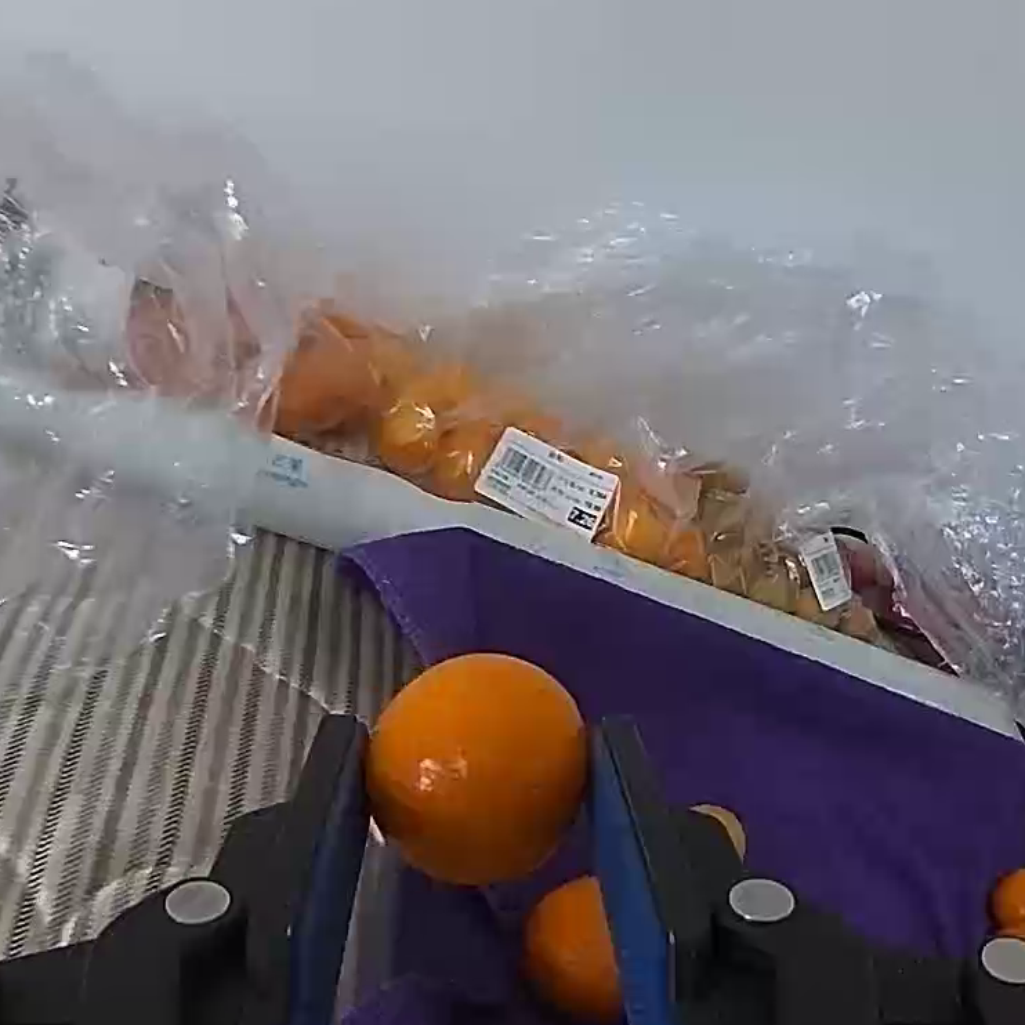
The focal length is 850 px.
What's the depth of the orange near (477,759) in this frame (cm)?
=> 10.9 centimeters
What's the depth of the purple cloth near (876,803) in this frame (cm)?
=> 32.0 centimeters
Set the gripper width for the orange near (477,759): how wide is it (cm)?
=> 3.0 centimeters
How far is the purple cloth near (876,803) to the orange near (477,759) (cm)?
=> 28.6 centimeters
